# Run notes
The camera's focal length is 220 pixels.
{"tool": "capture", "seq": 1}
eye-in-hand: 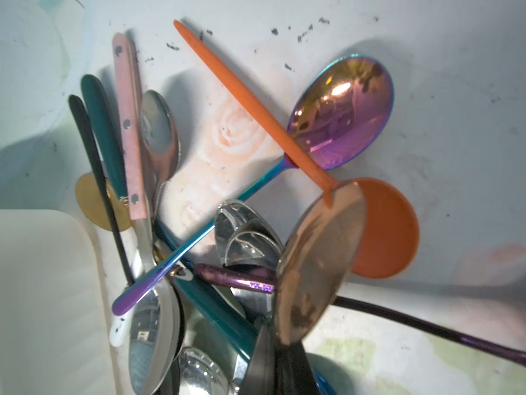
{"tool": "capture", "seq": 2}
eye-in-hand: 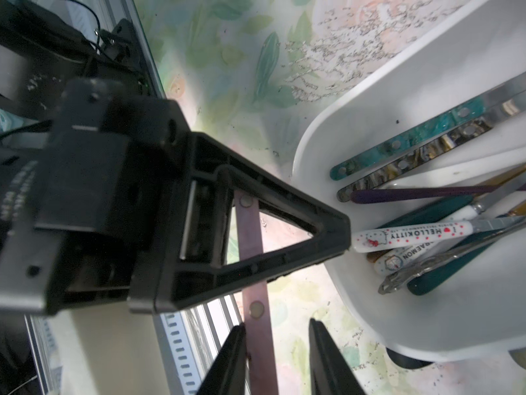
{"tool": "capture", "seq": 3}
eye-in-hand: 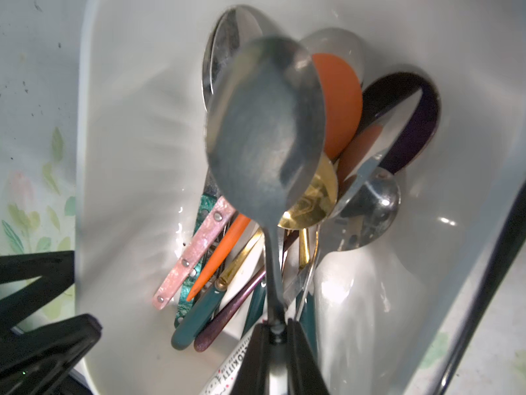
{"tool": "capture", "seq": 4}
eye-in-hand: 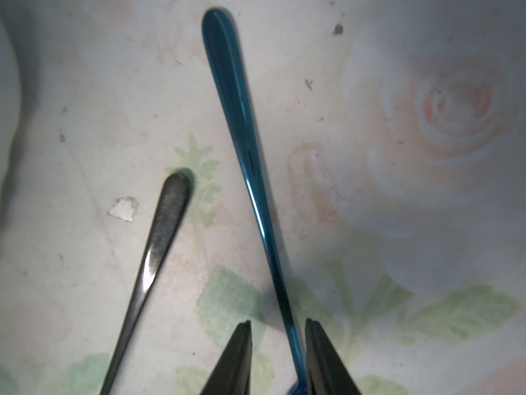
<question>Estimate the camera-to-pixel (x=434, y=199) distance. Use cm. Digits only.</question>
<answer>9.5</answer>
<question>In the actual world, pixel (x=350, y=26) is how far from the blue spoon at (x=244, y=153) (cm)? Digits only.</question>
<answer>6.0</answer>
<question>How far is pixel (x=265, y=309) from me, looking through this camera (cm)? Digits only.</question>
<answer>10.6</answer>
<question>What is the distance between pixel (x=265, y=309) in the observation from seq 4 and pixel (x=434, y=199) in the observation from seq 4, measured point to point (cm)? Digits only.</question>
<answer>9.1</answer>
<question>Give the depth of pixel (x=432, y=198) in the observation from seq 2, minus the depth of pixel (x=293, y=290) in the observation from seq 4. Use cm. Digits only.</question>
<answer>6.7</answer>
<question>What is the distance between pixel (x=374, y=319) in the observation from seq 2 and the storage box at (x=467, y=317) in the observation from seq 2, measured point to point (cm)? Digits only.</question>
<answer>6.9</answer>
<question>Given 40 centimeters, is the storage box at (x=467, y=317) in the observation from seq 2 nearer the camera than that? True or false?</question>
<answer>True.</answer>
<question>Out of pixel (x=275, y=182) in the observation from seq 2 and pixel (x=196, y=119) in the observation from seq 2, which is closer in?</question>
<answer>pixel (x=275, y=182) in the observation from seq 2</answer>
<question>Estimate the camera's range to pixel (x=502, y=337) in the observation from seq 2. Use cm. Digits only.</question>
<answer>11.7</answer>
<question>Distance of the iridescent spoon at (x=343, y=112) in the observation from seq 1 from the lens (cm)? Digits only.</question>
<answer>9.6</answer>
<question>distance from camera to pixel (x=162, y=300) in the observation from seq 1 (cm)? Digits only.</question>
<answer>13.6</answer>
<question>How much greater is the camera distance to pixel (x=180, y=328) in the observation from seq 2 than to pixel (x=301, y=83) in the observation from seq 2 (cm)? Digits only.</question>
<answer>8.3</answer>
